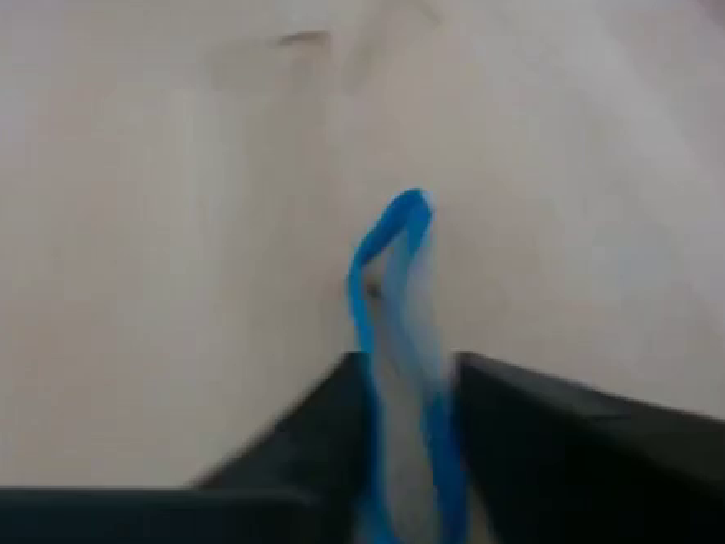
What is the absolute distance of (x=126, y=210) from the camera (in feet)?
0.429

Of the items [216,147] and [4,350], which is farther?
[216,147]

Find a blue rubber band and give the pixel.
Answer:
(401,378)

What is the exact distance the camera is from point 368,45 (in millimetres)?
160

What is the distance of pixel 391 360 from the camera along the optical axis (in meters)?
0.111

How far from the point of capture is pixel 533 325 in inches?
4.49

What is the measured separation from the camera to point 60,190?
0.441 feet

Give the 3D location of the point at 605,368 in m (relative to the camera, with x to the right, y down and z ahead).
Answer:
(0.050, 0.020, 0.109)

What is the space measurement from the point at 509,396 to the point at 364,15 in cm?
13.2

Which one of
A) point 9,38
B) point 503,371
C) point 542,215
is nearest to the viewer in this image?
point 503,371

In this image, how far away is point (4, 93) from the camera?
0.153 metres

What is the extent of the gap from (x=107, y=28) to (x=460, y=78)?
0.110 metres

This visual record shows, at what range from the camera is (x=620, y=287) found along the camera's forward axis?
11.8 centimetres

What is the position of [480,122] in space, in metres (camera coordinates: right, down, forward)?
(0.031, -0.040, 0.144)

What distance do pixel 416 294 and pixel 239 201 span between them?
0.161ft

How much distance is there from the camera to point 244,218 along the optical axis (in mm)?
129

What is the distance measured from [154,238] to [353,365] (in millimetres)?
60

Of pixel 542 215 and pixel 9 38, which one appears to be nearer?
pixel 542 215
